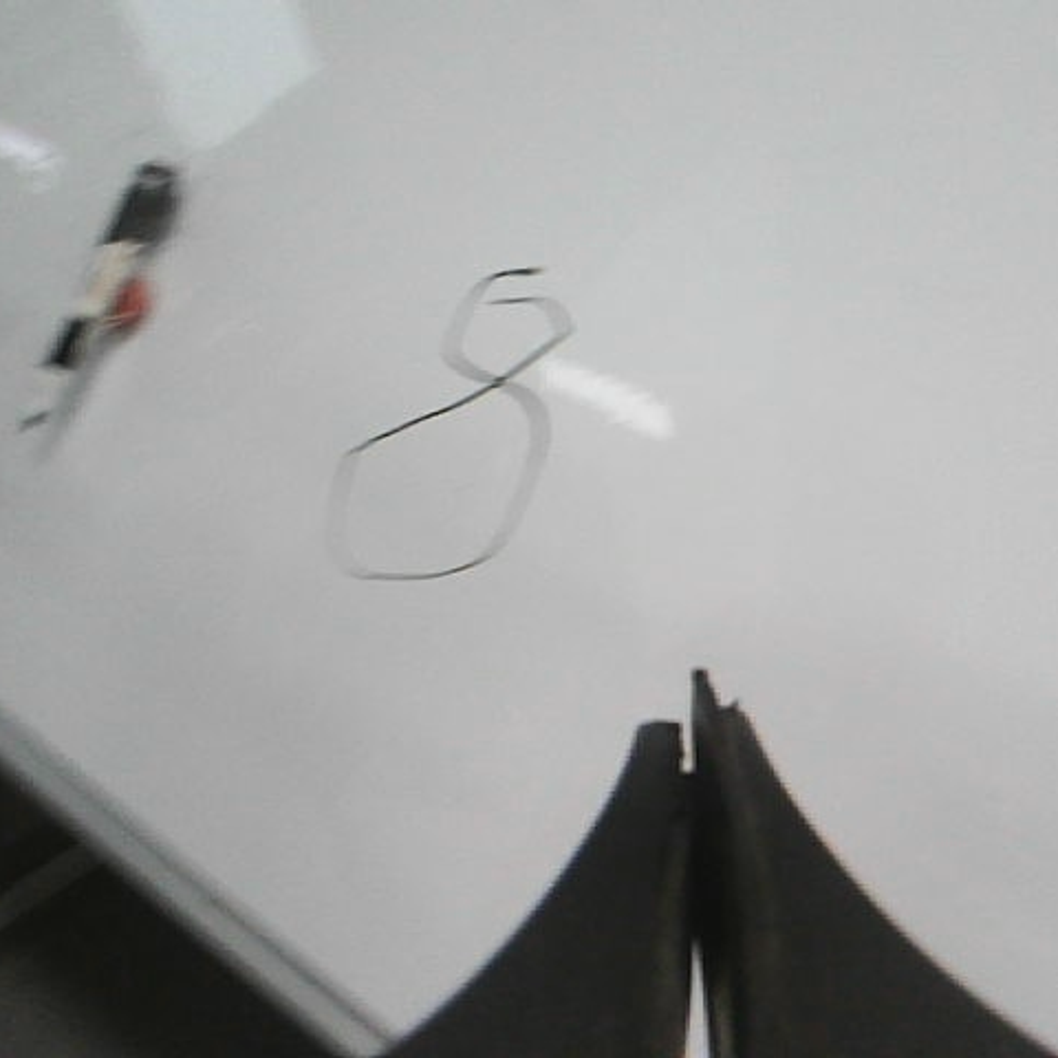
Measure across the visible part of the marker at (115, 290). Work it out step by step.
Actual size ≈ 14.1 cm
Edge pixels: (54, 413), (175, 170)
Size in pixels = √((175 − 54)² + (413 − 170)²) = 271 px
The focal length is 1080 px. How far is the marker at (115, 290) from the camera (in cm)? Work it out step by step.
Distance = focal length × actual size ÷ size in pixels = 1080 × 14.1 ÷ 271 = 56.2 cm
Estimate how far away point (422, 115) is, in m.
0.50
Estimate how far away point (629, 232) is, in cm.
44.5
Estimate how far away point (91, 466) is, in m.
0.55
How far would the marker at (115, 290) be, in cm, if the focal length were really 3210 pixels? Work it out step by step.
Distance = focal length × actual size ÷ size in pixels = 3210 × 14.1 ÷ 271 = 167.0 cm
